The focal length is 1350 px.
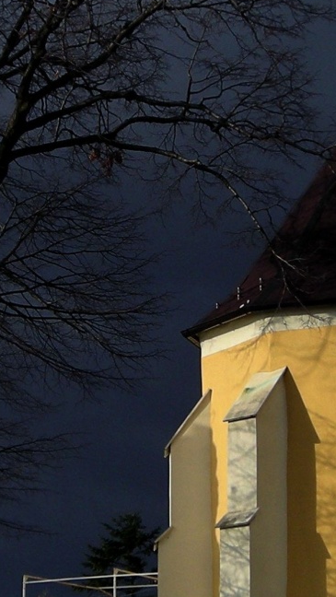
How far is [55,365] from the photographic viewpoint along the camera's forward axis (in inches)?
670

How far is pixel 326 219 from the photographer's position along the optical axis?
21.9 meters

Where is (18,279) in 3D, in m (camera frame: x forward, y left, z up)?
(16.56, 1.83, 0.23)

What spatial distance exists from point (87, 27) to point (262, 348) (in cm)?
668

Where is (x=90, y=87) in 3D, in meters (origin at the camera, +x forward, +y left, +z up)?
(17.26, 0.99, 2.70)

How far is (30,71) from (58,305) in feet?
9.57

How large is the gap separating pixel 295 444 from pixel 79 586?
4.11 m

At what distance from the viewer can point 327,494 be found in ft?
64.9

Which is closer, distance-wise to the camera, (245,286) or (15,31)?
(15,31)

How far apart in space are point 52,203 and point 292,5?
13.0 ft

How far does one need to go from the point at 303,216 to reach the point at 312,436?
4.16 m

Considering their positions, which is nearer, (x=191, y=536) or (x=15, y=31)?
(x=15, y=31)

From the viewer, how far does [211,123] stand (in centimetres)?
1728

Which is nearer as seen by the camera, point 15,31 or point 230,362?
point 15,31

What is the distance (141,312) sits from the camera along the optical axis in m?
17.3

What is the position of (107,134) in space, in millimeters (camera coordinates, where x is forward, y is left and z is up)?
(17362, 783, 2108)

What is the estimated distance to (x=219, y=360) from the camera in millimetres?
22072

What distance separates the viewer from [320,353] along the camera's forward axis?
20.3 meters

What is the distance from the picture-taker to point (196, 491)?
22.0 m

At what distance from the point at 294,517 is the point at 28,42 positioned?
784cm

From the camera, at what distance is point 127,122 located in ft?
57.6
